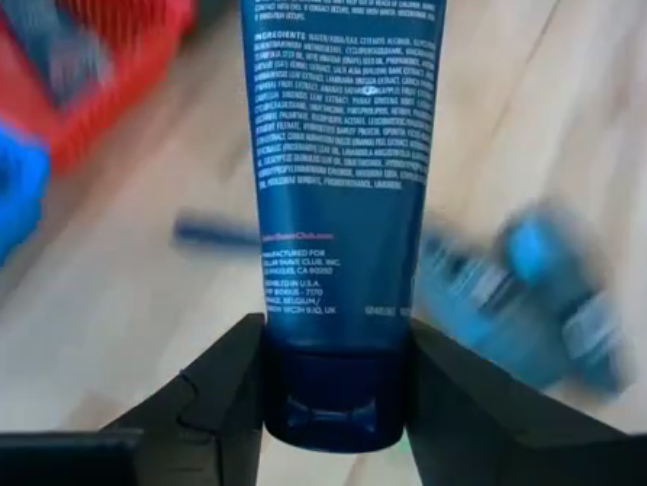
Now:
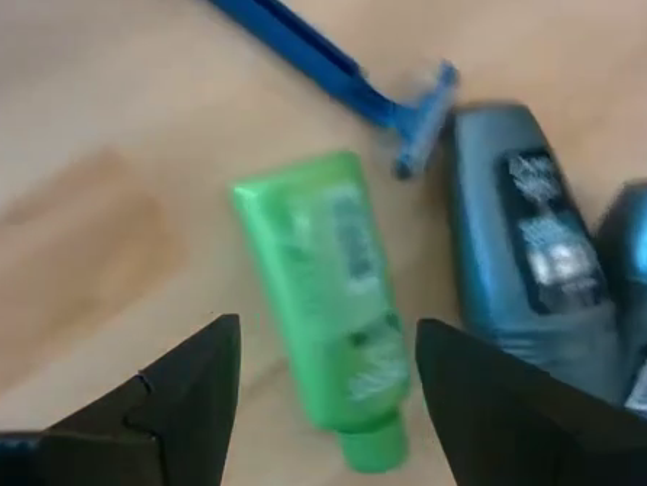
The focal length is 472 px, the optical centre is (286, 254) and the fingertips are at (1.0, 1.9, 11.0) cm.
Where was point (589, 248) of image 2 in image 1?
[496, 269]
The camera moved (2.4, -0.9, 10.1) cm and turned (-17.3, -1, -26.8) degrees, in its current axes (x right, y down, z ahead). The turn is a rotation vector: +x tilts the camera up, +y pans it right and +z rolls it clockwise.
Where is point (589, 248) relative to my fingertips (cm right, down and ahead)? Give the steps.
Same point in image 1: (496, 269)
Lens distortion: small
With the camera's turn undone = (496, 269) rotated by (17.3, 1, 26.8) degrees = (510, 227)
Shift in x = 510 - 589 = -79 px
Pixels from centre = 510 - 286 = 224 px
Depth = (focal length * move right - pixels from centre * move ahead) / shift = (472 * 2.4 - 224 * 10.1) / (-79) = (1132.8 - 2262.4) / (-79) = -1129.6 / (-79) = 14.3 cm
Right of the camera = (x - centre x) * depth / focal length = (589 - 286) * 14.3 / 472 = 9.2 cm
Down from the camera = (y - centre y) * depth / focal length = (248 - 254) * 14.3 / 472 = -0.2 cm
From the fingertips = (right, down, depth) - fingertips = (9.2, -0.2, 14.3) - (1.0, 1.9, 11.0) = (8.2, -2.1, 3.3) cm
Between the fingers? no
